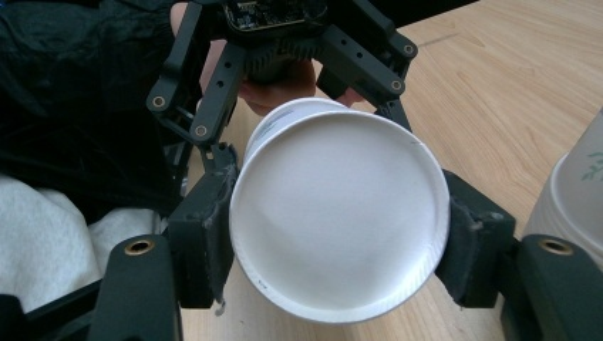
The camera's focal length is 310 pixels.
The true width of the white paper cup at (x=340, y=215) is 0.05 meters.
